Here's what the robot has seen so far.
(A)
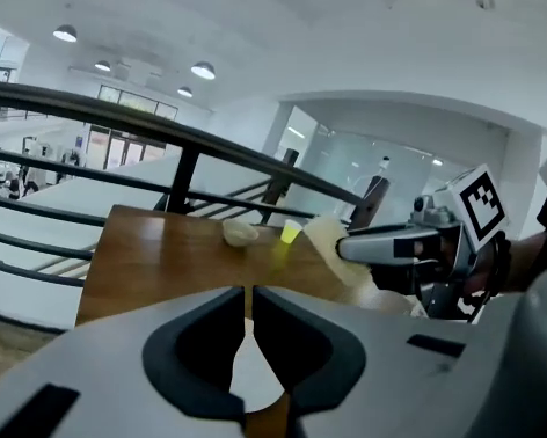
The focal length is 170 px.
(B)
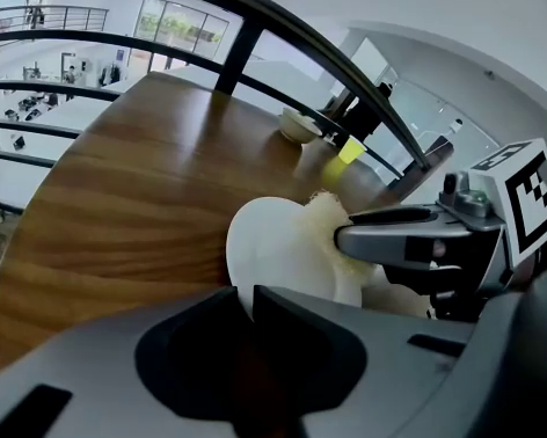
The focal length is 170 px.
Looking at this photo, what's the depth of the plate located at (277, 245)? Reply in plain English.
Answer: Maybe 0.16 metres.
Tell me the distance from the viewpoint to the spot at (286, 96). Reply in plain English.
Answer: The camera is 0.53 metres from the spot at (286, 96).
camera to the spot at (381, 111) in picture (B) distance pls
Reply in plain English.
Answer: Roughly 0.67 metres from the viewpoint.
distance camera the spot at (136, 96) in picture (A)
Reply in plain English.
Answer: The spot at (136, 96) in picture (A) sits about 3.79 metres away.
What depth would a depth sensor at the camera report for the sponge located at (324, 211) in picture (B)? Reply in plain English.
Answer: The camera is 0.17 metres from the sponge located at (324, 211) in picture (B).
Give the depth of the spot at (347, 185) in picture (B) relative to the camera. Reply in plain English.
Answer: 0.44 metres.
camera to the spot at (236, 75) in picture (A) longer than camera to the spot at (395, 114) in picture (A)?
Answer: Yes.
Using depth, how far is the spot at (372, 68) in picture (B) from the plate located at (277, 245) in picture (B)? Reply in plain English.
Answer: It's about 4.86 metres.
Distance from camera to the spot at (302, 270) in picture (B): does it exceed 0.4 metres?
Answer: No.
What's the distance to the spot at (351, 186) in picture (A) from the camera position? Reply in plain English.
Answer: 4.15 metres, roughly.
